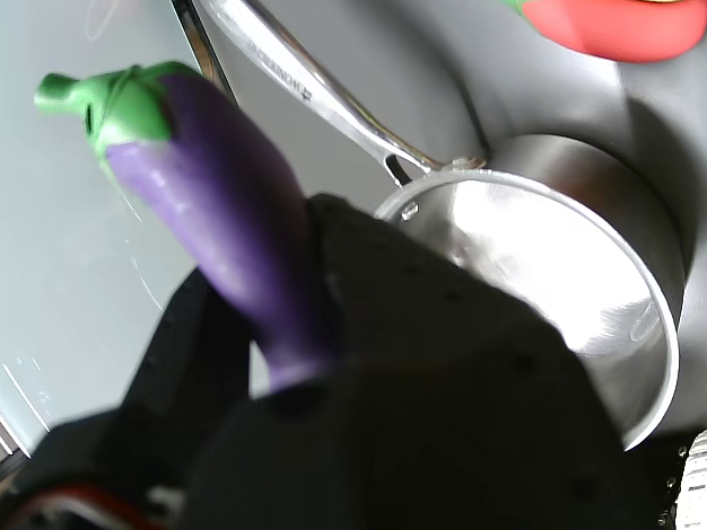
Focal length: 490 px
Operator: closer one? the surface at (705, 302) / the surface at (566, 32)
Tell me briefly.
Robot: The surface at (566, 32), I think.
Operator: Determine whether the surface at (605, 275) is located at a distance greater than 500 millimetres from the camera. (yes/no)
Robot: No.
Operator: Tell which is farther away: the surface at (459, 52) or the surface at (637, 41). Tell me briefly.
Robot: The surface at (459, 52), by depth.
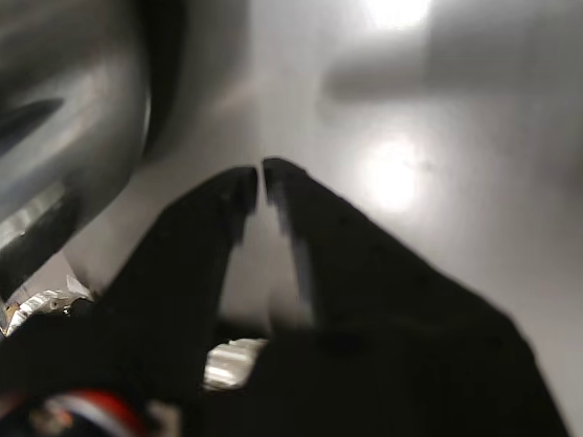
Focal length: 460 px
Operator: closer one? the surface at (333, 102) / the surface at (443, 36)
Tell me briefly.
Robot: The surface at (443, 36), I think.
Operator: Determine whether the surface at (278, 74) is located at a distance greater than 80 millimetres from the camera. (yes/no)
Robot: Yes.
Operator: Tell which is farther away: the surface at (378, 19) or the surface at (288, 98). Tell me briefly.
Robot: The surface at (288, 98), by depth.
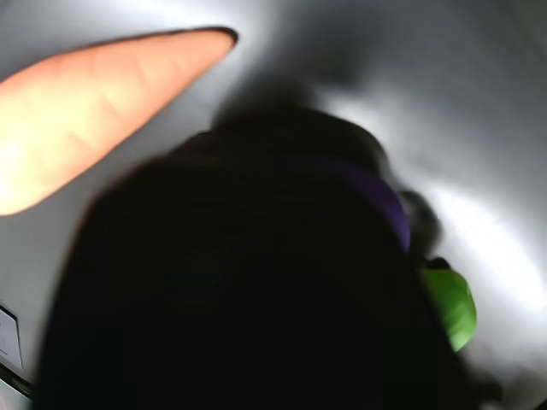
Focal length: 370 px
Operator: closer one? the surface at (35, 255) / the surface at (115, 57)
Tell me briefly.
Robot: The surface at (115, 57), I think.
Operator: Determine whether the surface at (17, 380) is located at a distance greater than 700 millimetres from the camera. (yes/no)
Robot: No.
Operator: Tell which is farther away: the surface at (541, 174) or the surface at (14, 307). Tell me briefly.
Robot: The surface at (14, 307), by depth.
